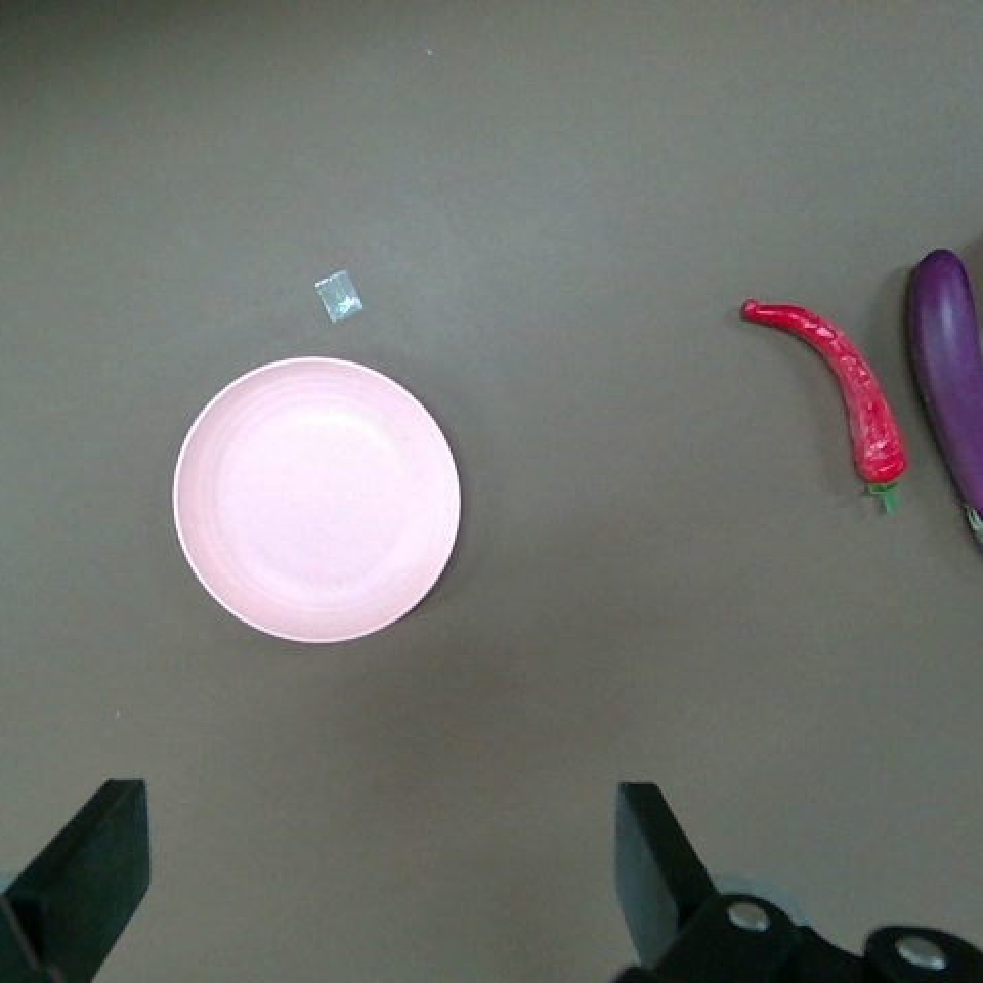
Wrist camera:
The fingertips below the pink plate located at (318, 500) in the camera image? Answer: Yes.
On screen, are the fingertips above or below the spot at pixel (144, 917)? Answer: Above.
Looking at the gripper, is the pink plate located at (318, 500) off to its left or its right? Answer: Left.
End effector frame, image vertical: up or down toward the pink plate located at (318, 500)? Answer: Up.
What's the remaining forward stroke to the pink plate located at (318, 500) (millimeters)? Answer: Approx. 401 mm.
